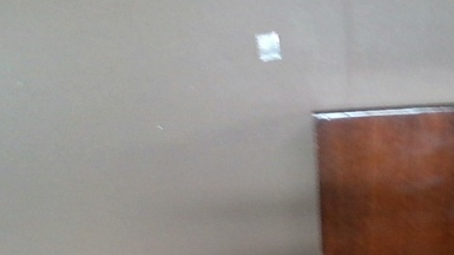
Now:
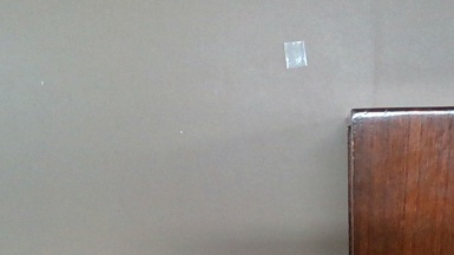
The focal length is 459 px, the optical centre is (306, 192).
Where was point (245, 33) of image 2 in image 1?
[218, 27]
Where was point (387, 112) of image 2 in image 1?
[347, 113]
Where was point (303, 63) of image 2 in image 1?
[277, 55]
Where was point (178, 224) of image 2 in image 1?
[163, 217]
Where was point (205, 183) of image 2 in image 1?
[187, 176]
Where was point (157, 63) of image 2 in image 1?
[132, 59]
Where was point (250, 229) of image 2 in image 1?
[233, 219]
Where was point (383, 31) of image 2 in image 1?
[355, 20]
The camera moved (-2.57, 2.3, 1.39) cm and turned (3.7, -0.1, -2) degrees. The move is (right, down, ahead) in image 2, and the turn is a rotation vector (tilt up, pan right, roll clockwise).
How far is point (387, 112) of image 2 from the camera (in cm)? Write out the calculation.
Match in image 1: (347, 113)
Lens distortion: small
Corrected for the turn = (347, 113) rotated by (-3.7, 0.1, 2) degrees = (350, 145)
Parallax in x = 350 - 387 = -37 px
Pixels from centre = 350 - 306 = 44 px
Depth = (focal length * move right - pixels from centre * move ahead) / parallax = (459 * (-2.57) - 44 * 1.39) / (-37) = (-1179.63 - 61.16) / (-37) = -1240.79 / (-37) = 33.5 cm
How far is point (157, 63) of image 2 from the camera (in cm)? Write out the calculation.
Match in image 1: (132, 59)
Lens distortion: small
Corrected for the turn = (132, 59) rotated by (-3.7, 0.1, 2) degrees = (140, 85)
Parallax in y = 85 - 63 = 22 px
Pixels from centre = 85 - 192 = -107 px
Depth = (focal length * move down - pixels from centre * move ahead) / parallax = (459 * 2.3 - (-107) * 1.39) / 22 = (1055.7 - (-148.73)) / 22 = 1204.43 / 22 = 54.7 cm
